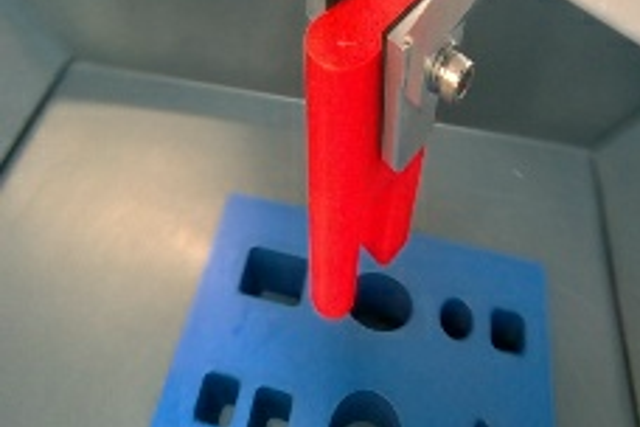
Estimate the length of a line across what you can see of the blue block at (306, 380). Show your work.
Actual size ≈ 23.0 cm
Endpoints: (167, 380), (548, 380)
Size in the image = 548 - 167 = 381 px
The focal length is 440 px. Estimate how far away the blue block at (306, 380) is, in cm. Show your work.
Distance = focal length · actual size / size in the image = 440 · 23.0 / 381 = 26.6 cm
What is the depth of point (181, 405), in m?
0.25
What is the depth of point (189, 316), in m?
0.28
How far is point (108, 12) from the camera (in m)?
0.41
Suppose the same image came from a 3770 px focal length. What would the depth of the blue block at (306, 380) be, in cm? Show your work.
Distance = focal length · actual size / size in the image = 3770 · 23.0 / 381 = 227.6 cm
